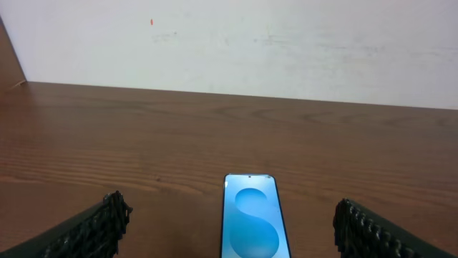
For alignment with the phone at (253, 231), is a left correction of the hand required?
no
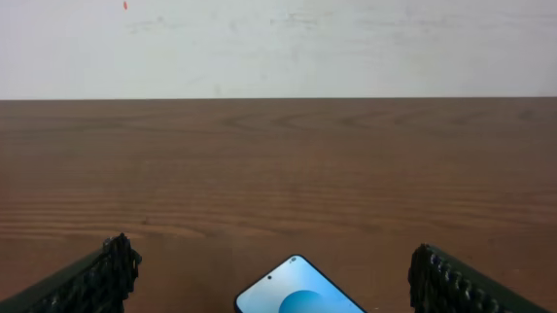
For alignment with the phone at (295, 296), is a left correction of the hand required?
no
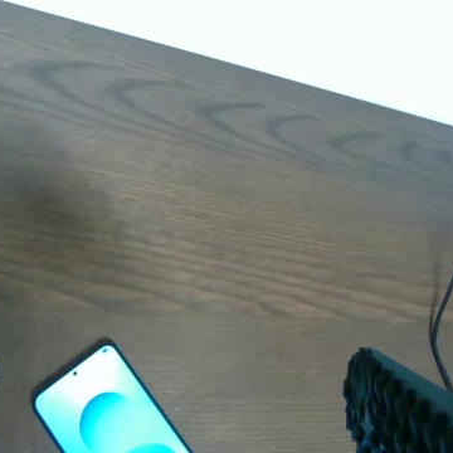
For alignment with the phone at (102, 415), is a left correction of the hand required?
yes
